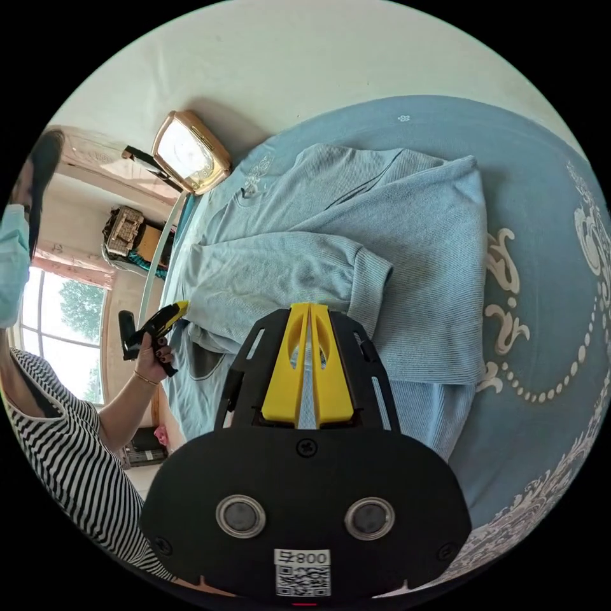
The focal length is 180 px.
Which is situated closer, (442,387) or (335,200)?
(442,387)

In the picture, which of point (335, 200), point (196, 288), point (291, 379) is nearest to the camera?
point (291, 379)

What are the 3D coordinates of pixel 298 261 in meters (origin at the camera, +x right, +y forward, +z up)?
(-0.013, 0.231, 0.065)

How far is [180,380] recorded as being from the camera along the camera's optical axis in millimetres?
420

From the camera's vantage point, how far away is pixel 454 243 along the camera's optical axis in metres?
0.130

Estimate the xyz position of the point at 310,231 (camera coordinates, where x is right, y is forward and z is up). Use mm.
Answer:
(3, 234, 110)

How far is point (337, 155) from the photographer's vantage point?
229 mm

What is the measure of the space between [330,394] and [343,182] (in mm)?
280

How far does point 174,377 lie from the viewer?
44.8cm

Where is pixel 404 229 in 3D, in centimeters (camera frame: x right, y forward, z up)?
(10.5, 16.5, 8.8)

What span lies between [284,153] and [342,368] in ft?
1.631

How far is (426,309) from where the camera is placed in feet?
0.479

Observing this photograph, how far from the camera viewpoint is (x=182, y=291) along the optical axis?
0.465 metres

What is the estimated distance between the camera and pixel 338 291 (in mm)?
192

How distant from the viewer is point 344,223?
20.5 centimetres

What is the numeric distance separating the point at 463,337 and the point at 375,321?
82 millimetres

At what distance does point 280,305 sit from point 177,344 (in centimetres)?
43.6

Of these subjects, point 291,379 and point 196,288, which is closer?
point 291,379

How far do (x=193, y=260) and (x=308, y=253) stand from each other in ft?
1.405

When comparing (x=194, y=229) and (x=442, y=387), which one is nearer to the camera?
(x=442, y=387)

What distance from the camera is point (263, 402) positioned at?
6.3 centimetres

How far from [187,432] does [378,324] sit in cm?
54.2

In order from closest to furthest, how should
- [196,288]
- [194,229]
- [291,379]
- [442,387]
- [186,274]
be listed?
1. [291,379]
2. [442,387]
3. [196,288]
4. [186,274]
5. [194,229]
